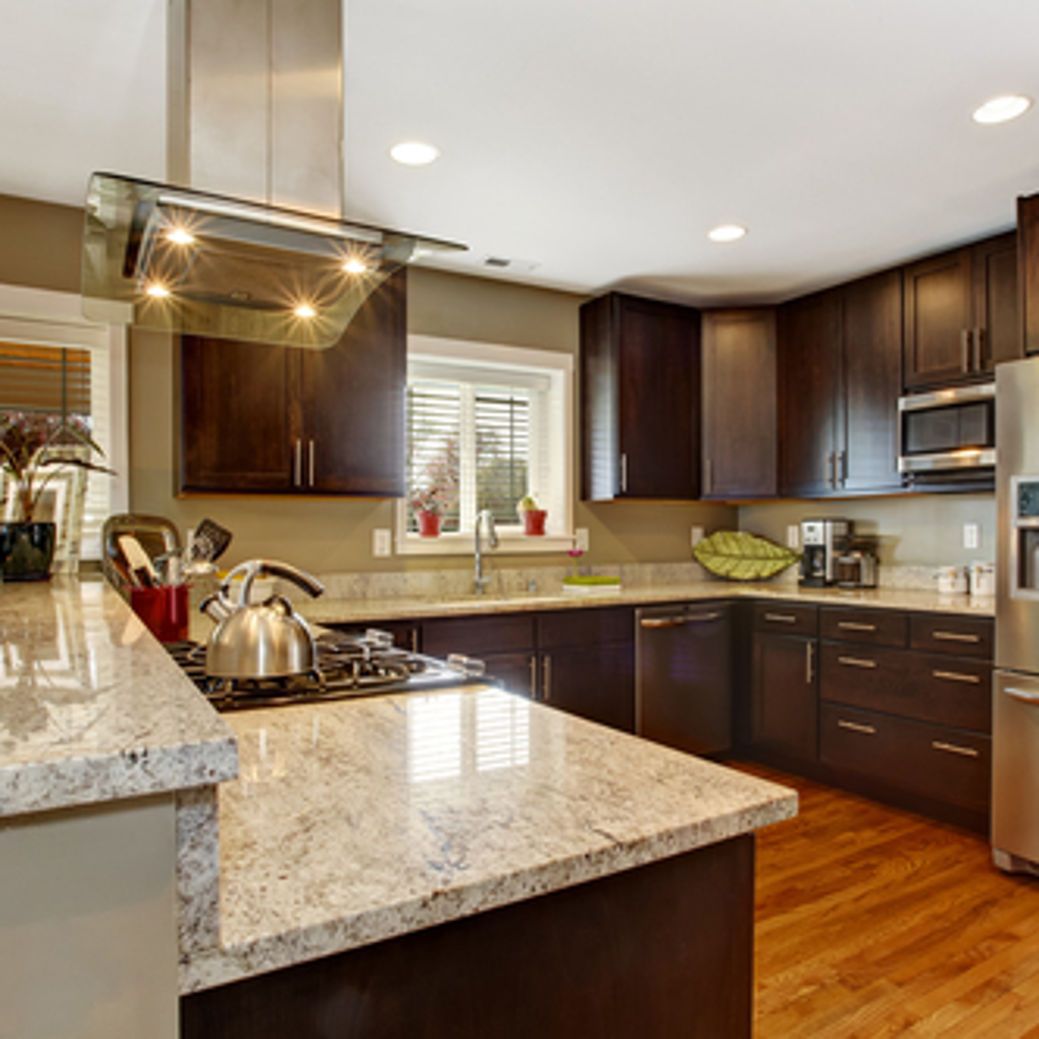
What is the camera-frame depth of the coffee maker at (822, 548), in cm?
414.8
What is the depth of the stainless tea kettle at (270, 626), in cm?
145.6
